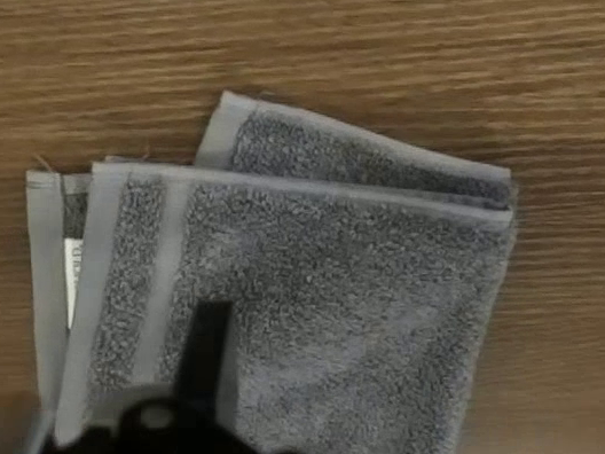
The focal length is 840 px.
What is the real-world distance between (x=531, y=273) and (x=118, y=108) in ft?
0.622

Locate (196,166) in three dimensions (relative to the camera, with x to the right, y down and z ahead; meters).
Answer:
(-0.042, -0.024, 0.339)

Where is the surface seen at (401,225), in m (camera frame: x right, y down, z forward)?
(0.039, -0.001, 0.327)

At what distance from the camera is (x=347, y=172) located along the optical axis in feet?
1.111

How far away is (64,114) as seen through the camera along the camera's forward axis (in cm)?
33.9

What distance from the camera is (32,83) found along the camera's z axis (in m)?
0.334

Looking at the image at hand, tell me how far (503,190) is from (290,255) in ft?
0.292

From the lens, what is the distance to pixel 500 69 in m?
0.341

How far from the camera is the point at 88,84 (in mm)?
335

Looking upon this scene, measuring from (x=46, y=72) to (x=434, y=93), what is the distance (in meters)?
0.154

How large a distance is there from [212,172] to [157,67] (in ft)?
0.154

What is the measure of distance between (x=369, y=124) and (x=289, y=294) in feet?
0.252

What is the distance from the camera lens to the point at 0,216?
35.1 centimetres

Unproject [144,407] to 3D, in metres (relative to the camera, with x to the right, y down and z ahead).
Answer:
(-0.022, 0.025, 0.116)

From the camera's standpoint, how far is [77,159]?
1.131 feet

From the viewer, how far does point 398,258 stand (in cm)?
33.0

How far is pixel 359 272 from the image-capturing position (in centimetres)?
33.4

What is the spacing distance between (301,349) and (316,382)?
0.016 m
